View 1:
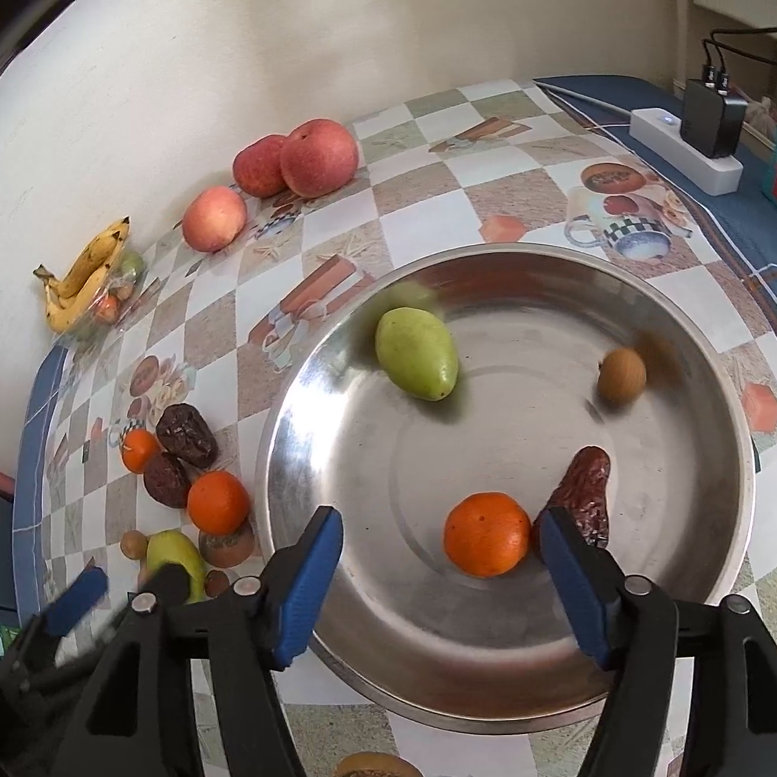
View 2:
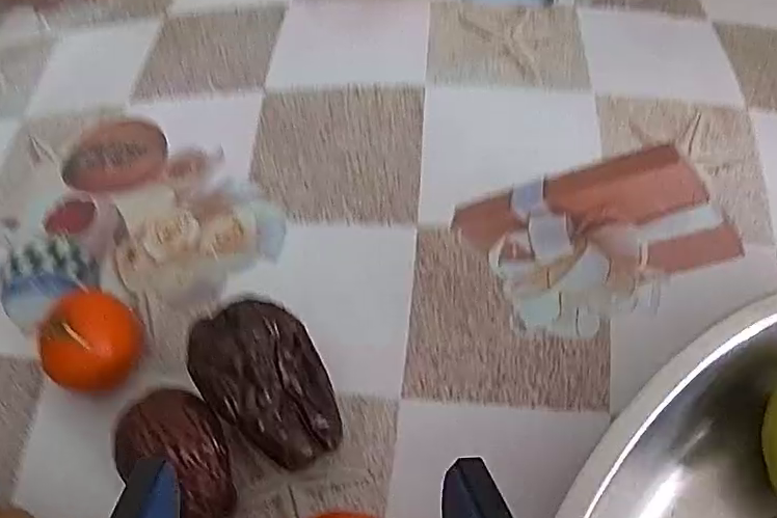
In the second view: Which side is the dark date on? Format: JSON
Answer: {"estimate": "left"}
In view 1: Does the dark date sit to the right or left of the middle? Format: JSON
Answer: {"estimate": "right"}
